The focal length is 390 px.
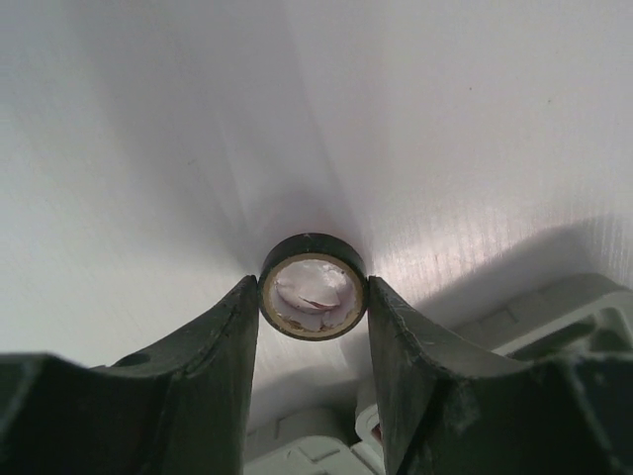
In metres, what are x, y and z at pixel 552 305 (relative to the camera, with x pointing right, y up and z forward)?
(0.089, -0.026, 0.145)

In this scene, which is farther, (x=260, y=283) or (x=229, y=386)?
(x=260, y=283)

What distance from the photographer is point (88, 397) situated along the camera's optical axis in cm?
4.3

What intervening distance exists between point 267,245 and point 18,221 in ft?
0.314

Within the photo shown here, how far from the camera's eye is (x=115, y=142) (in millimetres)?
132

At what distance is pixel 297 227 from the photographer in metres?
0.147

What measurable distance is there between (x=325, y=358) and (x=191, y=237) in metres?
0.082

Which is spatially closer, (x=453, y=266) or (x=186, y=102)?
(x=186, y=102)

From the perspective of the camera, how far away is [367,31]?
0.117 m

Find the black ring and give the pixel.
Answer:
(315,287)

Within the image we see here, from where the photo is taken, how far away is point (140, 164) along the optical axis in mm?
136

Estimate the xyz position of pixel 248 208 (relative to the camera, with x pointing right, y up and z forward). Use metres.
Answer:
(-0.026, 0.011, 0.144)

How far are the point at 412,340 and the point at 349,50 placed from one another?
0.290 feet

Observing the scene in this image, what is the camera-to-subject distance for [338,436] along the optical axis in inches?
6.75

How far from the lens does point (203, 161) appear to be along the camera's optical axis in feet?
0.444

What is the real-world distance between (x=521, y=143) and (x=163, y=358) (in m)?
0.129

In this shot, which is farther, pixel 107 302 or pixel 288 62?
pixel 107 302

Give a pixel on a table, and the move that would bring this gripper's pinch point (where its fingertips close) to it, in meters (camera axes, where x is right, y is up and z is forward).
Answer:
(148,147), offset (-0.057, 0.050, -0.016)

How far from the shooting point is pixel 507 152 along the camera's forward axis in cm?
13.4
